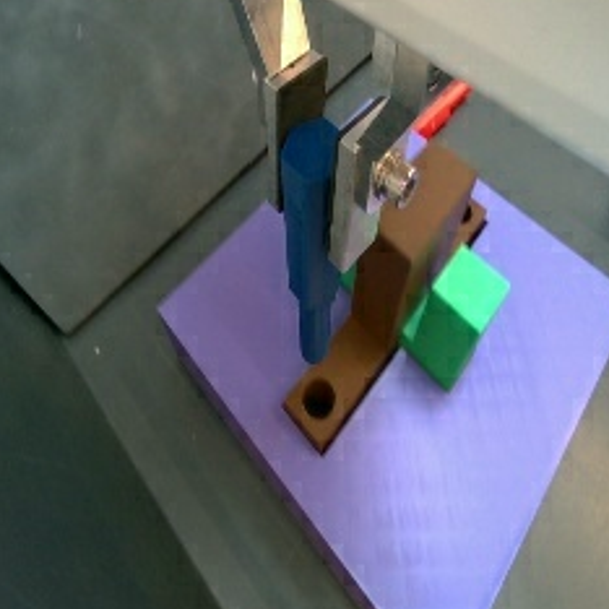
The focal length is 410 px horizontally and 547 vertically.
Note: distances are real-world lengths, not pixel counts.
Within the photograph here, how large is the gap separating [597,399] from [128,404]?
1.144 feet

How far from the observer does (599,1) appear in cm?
5.4

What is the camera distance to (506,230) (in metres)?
0.30

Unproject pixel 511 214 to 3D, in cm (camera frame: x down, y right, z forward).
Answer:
(-5.1, 15.5, 30.7)

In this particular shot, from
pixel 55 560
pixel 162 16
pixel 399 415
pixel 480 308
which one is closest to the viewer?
pixel 55 560

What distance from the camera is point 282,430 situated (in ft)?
0.79

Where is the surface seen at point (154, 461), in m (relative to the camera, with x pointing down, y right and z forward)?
(0.084, -0.106, 0.286)

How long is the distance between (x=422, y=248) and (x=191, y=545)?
20.2cm

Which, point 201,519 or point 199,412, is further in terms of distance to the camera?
point 199,412

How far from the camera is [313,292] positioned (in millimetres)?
163

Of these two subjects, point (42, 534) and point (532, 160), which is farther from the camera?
point (532, 160)

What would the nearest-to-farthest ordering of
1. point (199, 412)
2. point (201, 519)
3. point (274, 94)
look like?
point (274, 94) → point (201, 519) → point (199, 412)

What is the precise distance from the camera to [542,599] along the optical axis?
252 mm

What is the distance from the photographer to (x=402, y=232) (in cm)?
19.9

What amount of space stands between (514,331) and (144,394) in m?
0.26

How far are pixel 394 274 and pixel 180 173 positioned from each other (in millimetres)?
233

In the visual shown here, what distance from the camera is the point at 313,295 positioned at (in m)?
0.16

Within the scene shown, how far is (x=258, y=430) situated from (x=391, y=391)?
82 mm

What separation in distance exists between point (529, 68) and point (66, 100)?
0.34m

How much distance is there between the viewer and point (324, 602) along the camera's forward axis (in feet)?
0.82

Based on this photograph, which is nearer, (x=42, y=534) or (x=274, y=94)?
(x=274, y=94)

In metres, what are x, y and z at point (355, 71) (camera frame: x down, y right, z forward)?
(-0.201, 0.058, 0.467)

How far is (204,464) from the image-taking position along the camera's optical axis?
0.28 m
